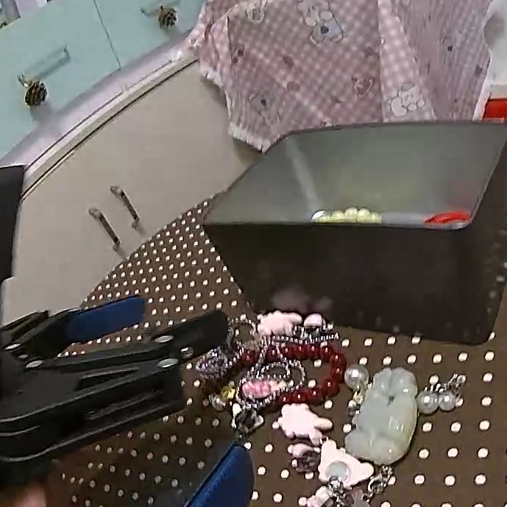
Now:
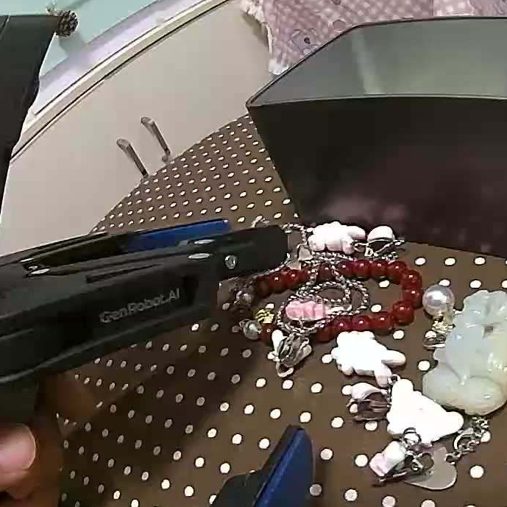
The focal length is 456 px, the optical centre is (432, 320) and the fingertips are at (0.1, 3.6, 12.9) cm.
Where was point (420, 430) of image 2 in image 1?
[341, 478]
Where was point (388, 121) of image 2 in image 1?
[308, 240]
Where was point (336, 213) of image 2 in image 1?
[278, 303]
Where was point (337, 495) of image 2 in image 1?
out of view
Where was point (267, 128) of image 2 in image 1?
[216, 237]
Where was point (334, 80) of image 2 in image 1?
[272, 182]
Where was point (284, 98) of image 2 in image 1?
[226, 219]
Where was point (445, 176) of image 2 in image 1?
[357, 278]
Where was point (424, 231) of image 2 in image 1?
[349, 316]
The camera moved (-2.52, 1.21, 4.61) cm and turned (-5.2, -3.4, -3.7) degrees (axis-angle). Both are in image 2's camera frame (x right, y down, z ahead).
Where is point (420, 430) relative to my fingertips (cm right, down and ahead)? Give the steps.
Match in image 1: (341, 478)
Lens distortion: too large to triangulate
Depth by eye ~ 13.1 cm
Right of the camera = (x - centre x) * depth / focal length = (420 - 432) * 13.1 / 456 = -0.3 cm
Down from the camera = (y - centre y) * depth / focal length = (430 - 320) * 13.1 / 456 = 3.2 cm
Offset = (right, down, depth) - fingertips = (-0.3, 3.2, 13.1) - (0.1, 3.6, 12.9) = (-0.4, -0.4, 0.2) cm
Between the fingers? yes
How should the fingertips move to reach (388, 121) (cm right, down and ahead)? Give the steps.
Match in image 1: (308, 240)
Lens distortion: too large to triangulate
Depth by eye ~ 14.3 cm
Right of the camera ~ -1.5 cm
Down from the camera ~ -6.7 cm
Offset = (right, down, depth) - fingertips = (-1.5, -6.7, 14.3) - (0.1, 3.6, 12.9) = (-1.6, -10.3, 1.4) cm
Between the fingers? no
